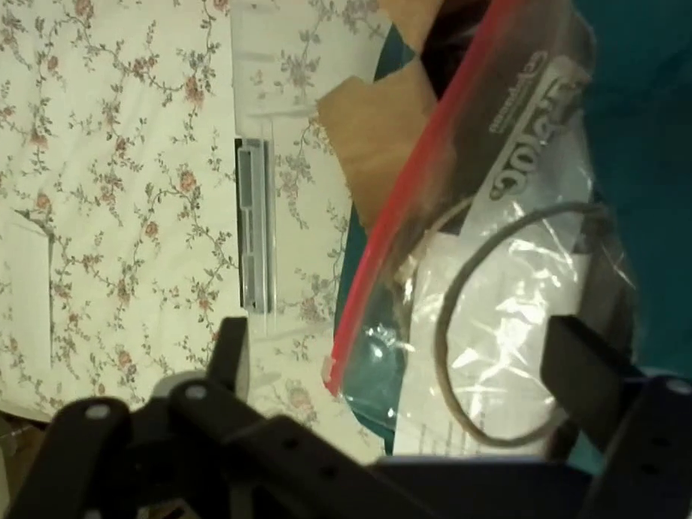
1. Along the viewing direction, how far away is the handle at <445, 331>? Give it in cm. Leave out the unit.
27.3
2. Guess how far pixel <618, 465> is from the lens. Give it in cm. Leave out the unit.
8.9
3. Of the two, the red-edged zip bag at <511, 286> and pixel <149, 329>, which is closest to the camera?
red-edged zip bag at <511, 286>
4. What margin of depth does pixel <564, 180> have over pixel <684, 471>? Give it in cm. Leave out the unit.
15.4
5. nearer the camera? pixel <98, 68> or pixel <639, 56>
pixel <639, 56>
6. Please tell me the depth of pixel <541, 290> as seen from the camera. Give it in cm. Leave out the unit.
25.0
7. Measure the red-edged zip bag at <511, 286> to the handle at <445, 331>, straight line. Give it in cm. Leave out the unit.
3.9
